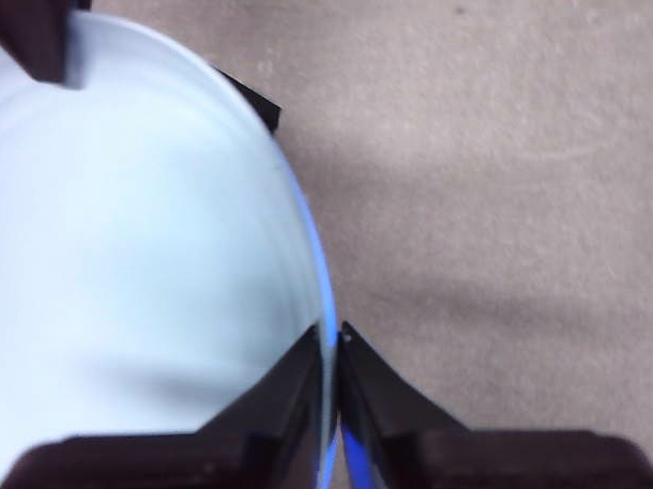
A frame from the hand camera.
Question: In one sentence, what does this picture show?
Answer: It shows a close view of a gripper with its dark fingers at the rim of a pale, blue-edged dish above a greyish-brown surface.

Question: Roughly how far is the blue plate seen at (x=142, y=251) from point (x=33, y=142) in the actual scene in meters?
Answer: 0.055

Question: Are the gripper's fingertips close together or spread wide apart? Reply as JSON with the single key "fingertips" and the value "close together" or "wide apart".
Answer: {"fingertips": "close together"}

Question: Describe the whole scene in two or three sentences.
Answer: A large, pale round dish with a blue edge fills the left side of the view, and the dark gripper fingers at the bottom meet at its rim. The surface beyond it is a plain greyish brown. Parts of dark objects show near the top left, one of them sticking out from behind the dish.

